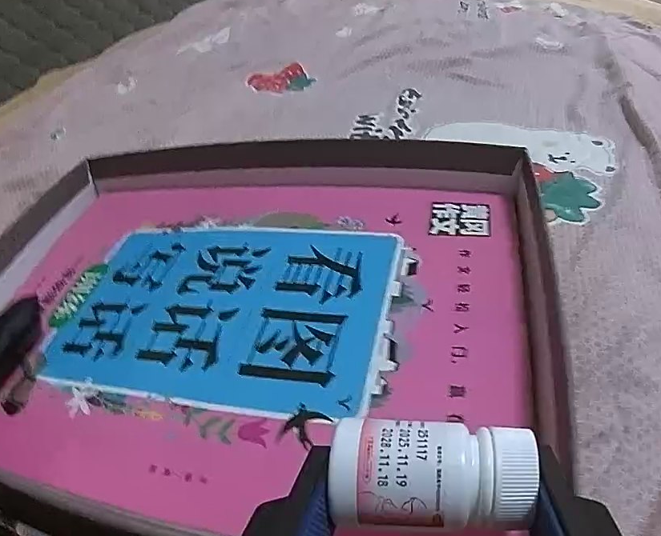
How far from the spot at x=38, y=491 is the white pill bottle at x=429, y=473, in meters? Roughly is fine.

0.12 meters

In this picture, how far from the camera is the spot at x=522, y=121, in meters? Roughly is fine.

0.38 meters

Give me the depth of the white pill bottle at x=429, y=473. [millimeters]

90 millimeters

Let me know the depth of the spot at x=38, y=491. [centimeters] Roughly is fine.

12 centimeters

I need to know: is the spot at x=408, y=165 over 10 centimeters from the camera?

Yes

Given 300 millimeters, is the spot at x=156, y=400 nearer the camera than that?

Yes

